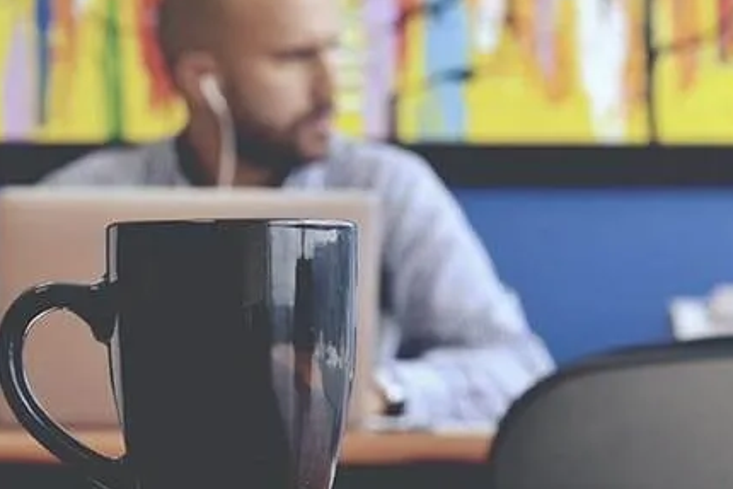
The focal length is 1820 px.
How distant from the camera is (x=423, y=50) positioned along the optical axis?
320 cm

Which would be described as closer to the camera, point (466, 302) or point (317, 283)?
point (317, 283)

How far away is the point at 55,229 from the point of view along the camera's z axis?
1886 millimetres

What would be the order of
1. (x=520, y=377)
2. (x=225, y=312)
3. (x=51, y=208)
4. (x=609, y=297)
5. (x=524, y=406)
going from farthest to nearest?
1. (x=609, y=297)
2. (x=520, y=377)
3. (x=51, y=208)
4. (x=524, y=406)
5. (x=225, y=312)

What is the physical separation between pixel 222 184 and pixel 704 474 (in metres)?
1.79

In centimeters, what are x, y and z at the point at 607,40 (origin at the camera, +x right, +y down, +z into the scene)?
(42, -36, 320)

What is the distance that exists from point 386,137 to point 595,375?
1868 mm

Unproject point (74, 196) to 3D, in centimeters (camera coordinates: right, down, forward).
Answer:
(-30, -5, 189)

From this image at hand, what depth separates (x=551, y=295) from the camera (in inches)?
126

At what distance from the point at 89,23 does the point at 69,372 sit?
141 cm

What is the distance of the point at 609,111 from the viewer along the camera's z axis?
3.20 meters

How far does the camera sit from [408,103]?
3.19m

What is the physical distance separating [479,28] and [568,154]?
0.88 feet

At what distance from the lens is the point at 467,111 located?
3191 millimetres

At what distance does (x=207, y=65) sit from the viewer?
10.3ft

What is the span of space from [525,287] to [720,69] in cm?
51

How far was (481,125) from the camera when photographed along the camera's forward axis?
319cm

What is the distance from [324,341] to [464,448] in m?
1.34

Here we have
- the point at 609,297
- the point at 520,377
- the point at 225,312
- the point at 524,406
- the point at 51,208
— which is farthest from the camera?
the point at 609,297

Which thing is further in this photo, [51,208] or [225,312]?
[51,208]

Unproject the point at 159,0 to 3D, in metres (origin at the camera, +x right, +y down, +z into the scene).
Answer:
(-0.36, -0.43, 3.17)

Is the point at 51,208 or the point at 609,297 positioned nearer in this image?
the point at 51,208

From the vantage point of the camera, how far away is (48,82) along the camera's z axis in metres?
3.15
